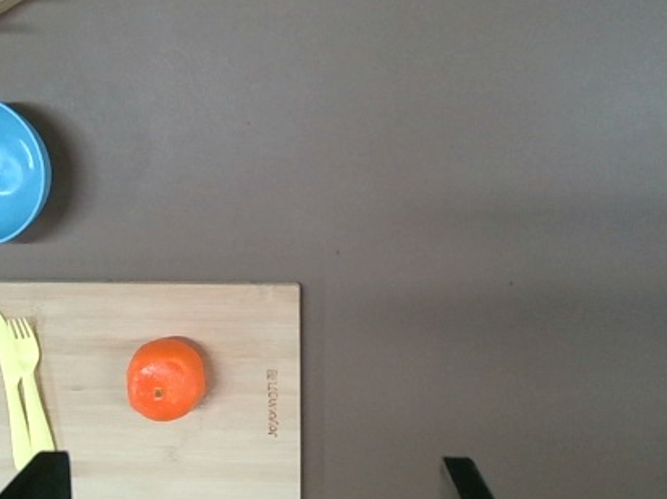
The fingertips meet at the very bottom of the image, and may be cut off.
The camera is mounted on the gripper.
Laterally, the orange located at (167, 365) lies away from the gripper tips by 106 mm to the left.
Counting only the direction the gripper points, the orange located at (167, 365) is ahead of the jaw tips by 394 mm.
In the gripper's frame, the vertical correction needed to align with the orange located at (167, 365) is 72 mm down.
